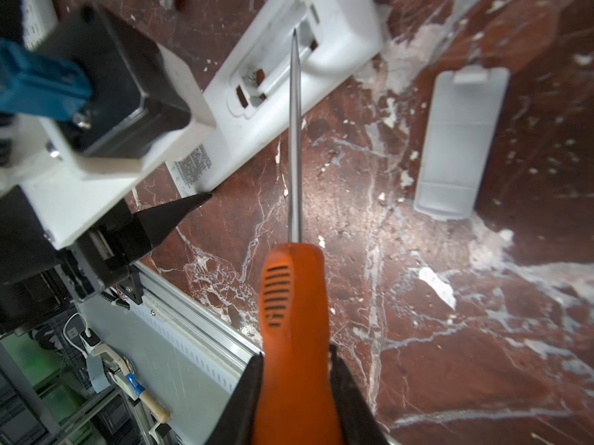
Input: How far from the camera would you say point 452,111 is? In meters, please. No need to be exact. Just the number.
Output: 0.11
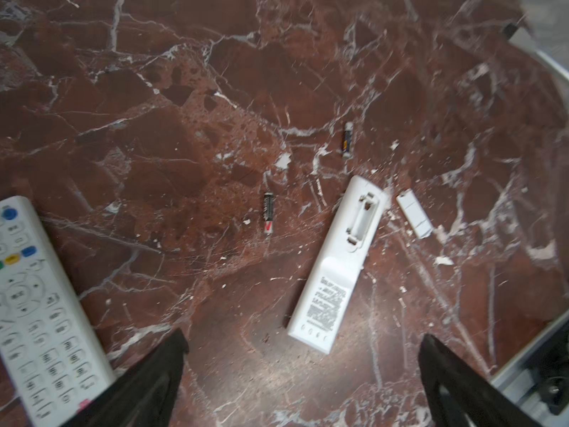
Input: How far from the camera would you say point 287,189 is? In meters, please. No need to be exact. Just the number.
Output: 0.27
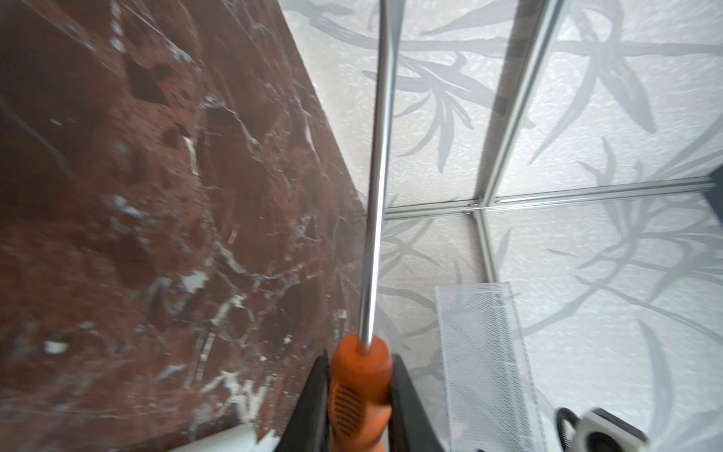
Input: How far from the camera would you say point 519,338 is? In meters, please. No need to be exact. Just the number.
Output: 0.60
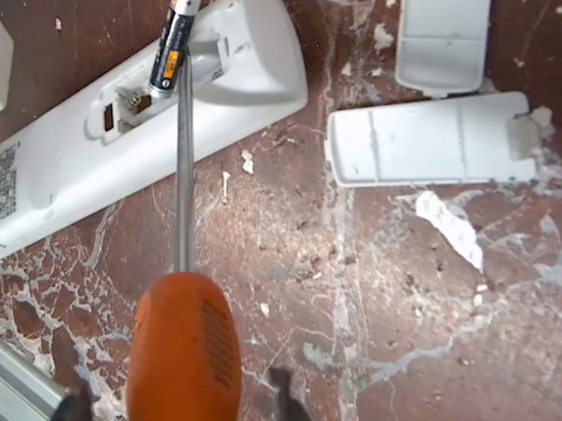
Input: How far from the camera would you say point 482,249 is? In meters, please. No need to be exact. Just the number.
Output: 0.20
